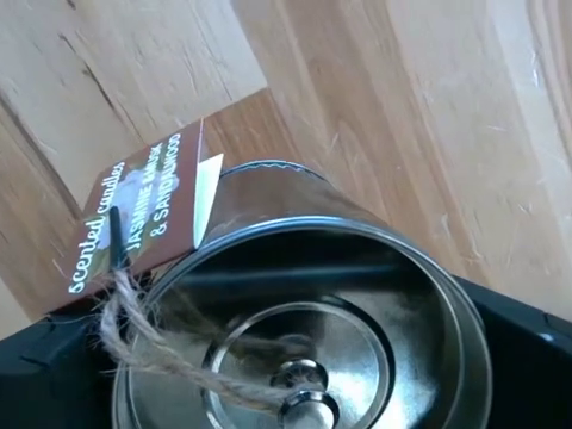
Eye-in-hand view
Query: camera to the silver tin holder @ <302, 322> distance pls
Measure in meters.
Result: 0.075 m
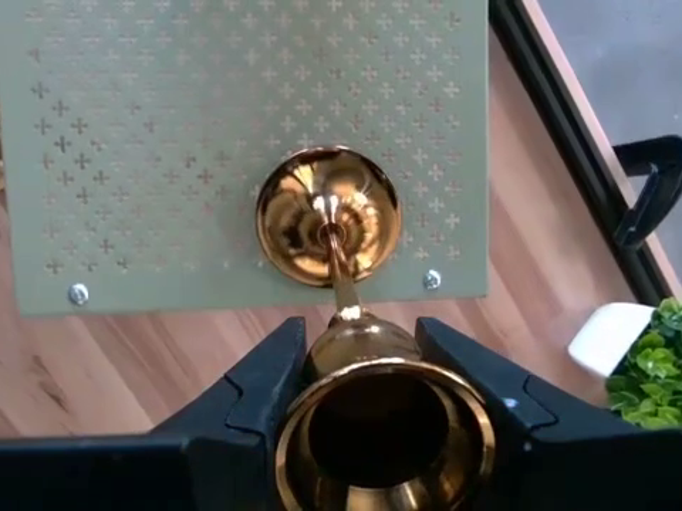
Query: camera to the spot at <672, 347> distance pls
Measure in meters.
Result: 0.320 m
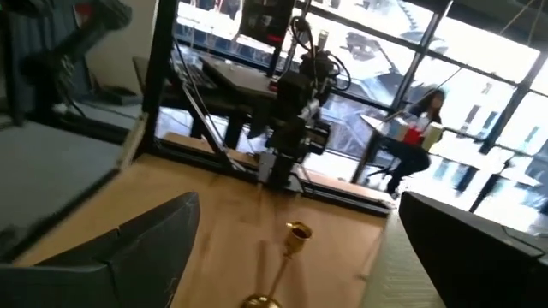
Query: camera to the lone gold holder @ <291, 241> distance pls
Measure in meters.
Result: 0.334 m
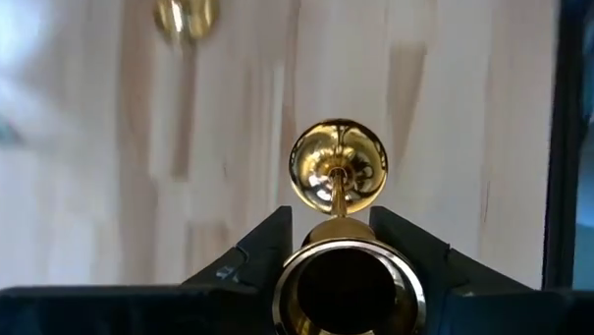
Query: camera to the spot at <129, 145> distance pls
Measure in meters.
Result: 0.319 m
